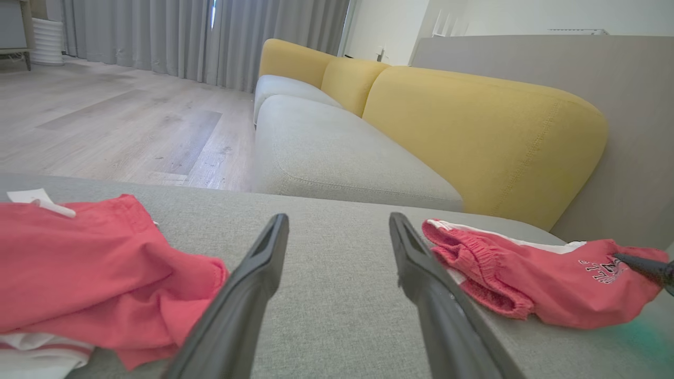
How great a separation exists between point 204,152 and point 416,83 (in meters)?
1.076

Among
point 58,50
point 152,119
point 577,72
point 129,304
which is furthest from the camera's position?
point 58,50

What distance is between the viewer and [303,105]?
3.833 feet

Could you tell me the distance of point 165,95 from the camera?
206.8 centimetres

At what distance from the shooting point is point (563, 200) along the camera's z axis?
0.738m

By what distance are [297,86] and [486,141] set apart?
1.549 m

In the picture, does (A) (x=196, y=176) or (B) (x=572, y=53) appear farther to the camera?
(A) (x=196, y=176)

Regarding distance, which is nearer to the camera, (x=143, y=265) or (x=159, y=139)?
(x=143, y=265)

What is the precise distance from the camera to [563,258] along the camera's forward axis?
33.3 cm

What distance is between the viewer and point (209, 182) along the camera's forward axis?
3.507 ft

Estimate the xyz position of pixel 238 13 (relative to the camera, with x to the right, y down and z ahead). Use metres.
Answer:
(-1.086, -2.087, 2.780)

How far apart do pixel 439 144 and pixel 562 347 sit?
0.779m

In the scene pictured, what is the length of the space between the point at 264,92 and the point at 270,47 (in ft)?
3.603

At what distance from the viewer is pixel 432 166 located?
3.076 ft

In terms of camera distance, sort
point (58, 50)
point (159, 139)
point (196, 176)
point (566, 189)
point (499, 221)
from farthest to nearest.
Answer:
1. point (58, 50)
2. point (159, 139)
3. point (196, 176)
4. point (566, 189)
5. point (499, 221)

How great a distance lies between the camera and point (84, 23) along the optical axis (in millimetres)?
2420

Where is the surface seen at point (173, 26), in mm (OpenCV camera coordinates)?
(-1763, -1892, 2682)

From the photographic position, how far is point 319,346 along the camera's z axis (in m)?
0.179

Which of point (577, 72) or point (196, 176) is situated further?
point (196, 176)

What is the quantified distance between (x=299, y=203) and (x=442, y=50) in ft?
4.937

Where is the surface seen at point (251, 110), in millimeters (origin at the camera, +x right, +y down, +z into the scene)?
(-785, -835, 2355)

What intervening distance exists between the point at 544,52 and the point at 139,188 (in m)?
1.282

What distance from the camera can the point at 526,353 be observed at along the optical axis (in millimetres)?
220
